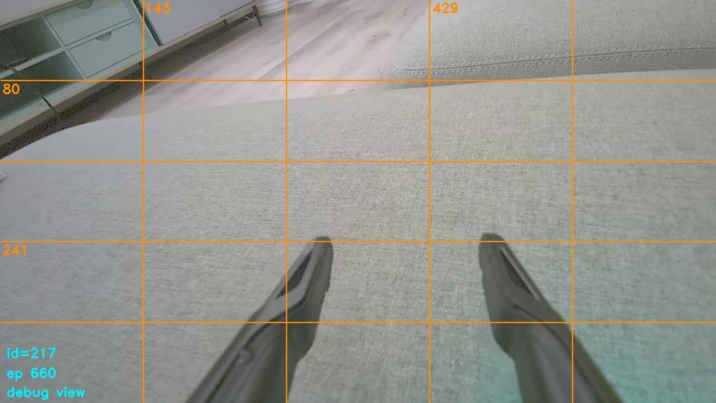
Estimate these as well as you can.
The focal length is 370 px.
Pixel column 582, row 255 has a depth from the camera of 11.4 centimetres.
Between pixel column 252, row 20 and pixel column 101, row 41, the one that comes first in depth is pixel column 101, row 41.
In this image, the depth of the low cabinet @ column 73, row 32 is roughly 178.7 centimetres.
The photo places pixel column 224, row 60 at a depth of 224.1 centimetres.
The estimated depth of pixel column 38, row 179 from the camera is 32.7 centimetres.
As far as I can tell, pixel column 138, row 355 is 13.7 centimetres from the camera.
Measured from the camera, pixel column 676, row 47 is 32.5 centimetres away.
